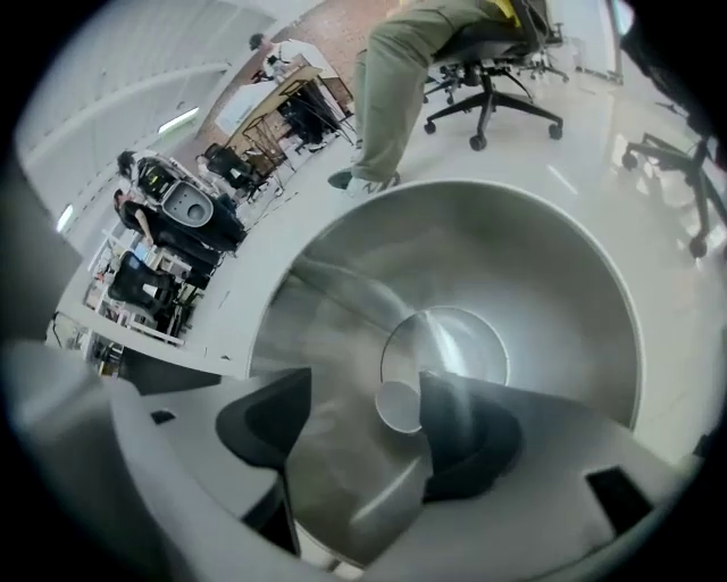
Distance of the surface at (266,291) from the lens?
75.1 centimetres

What's the range from the camera to the surface at (274,226)?
113.2 centimetres

Checking: how far is the surface at (251,243) from my camera right now?
126.1 centimetres

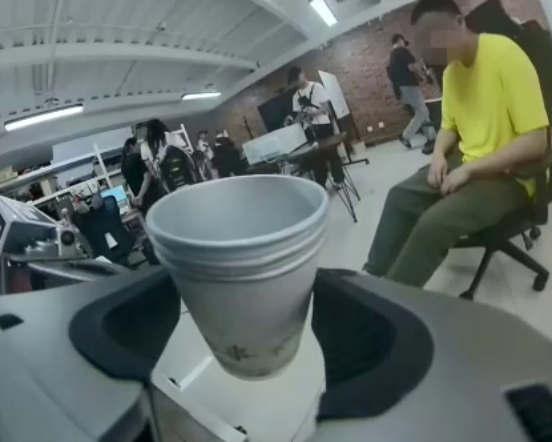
Distance of the surface at (141,127) from the lens?
306.1 centimetres

What's the range from the camera to the surface at (286,153)?
180.8 centimetres

Checking: how far is the surface at (272,143) from my camera right now?
175.3 centimetres

